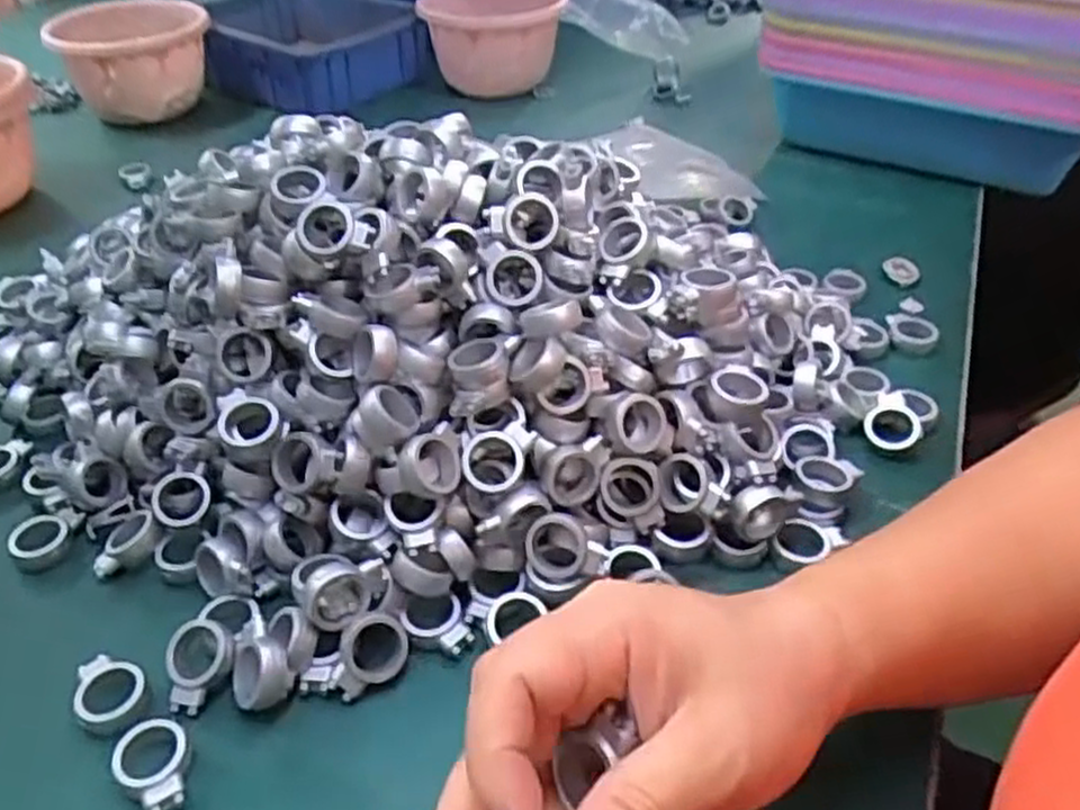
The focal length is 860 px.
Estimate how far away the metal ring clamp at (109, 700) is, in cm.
33.6
